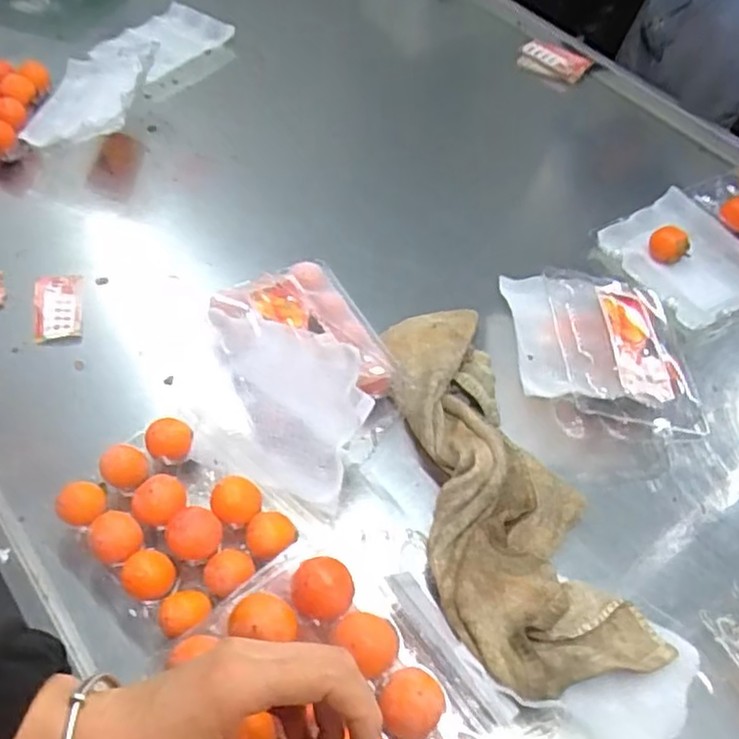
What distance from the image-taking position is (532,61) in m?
1.16

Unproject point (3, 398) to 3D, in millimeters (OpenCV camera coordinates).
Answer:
(-373, 32, 682)

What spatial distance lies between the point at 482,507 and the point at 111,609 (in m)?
0.34

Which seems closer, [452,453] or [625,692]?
[625,692]

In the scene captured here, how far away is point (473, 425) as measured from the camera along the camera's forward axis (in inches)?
25.51

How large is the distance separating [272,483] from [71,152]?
54.9 centimetres

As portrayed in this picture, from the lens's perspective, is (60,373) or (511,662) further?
(60,373)

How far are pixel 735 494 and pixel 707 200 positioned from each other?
46.2 centimetres

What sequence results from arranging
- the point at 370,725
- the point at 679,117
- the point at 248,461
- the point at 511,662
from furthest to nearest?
the point at 679,117 > the point at 248,461 > the point at 511,662 > the point at 370,725

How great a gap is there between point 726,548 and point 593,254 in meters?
0.42

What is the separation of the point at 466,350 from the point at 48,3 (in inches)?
39.54

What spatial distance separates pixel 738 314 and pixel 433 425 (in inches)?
17.15

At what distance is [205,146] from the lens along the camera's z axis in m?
1.22

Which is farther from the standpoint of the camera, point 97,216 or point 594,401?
point 97,216

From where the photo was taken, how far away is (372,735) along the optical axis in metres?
0.31

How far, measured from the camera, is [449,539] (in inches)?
23.17

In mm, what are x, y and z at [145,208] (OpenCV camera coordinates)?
(-309, -218, 941)

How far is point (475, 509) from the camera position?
1.955ft

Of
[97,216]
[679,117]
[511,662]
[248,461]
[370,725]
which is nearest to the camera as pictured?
[370,725]

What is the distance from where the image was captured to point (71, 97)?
92.5cm

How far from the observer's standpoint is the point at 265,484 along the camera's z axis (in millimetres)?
612

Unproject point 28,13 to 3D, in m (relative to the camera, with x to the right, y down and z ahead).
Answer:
(-0.590, -0.610, 1.205)

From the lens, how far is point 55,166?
0.88 meters
